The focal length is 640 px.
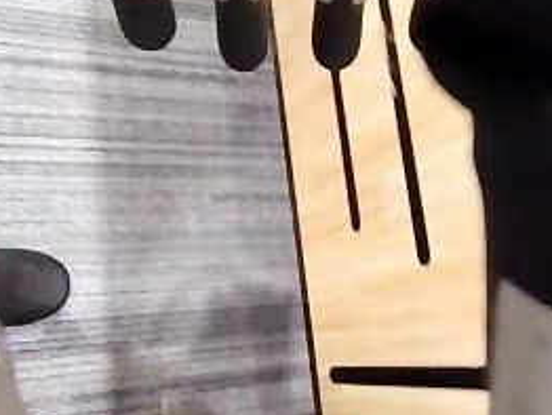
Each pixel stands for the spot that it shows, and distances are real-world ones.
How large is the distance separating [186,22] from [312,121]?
0.255m

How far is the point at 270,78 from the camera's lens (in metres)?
0.799

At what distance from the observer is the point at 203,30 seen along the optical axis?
786mm

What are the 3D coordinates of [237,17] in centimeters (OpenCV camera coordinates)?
(-1.1, -5.4, 18.2)

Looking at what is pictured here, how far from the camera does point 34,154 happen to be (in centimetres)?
67.5

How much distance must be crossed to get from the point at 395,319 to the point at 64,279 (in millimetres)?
333

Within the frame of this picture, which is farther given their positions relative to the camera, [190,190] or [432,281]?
[190,190]

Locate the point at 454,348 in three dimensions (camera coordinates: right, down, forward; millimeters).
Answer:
(129, 102, 452)

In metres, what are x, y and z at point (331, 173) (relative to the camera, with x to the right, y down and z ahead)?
(0.053, -0.032, 0.599)

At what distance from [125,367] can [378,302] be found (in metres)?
0.273

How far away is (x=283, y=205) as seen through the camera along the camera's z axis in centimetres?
75.1

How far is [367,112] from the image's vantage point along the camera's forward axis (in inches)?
21.11

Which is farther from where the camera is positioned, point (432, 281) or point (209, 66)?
point (209, 66)

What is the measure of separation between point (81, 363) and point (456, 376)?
37.0 cm

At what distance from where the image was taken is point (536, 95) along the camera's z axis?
0.062 meters

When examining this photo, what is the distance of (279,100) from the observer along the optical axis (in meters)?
0.792

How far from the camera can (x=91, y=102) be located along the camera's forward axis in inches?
28.06

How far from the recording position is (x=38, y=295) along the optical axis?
0.612 m

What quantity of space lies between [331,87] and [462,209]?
0.697 ft

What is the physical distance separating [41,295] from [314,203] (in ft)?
0.904
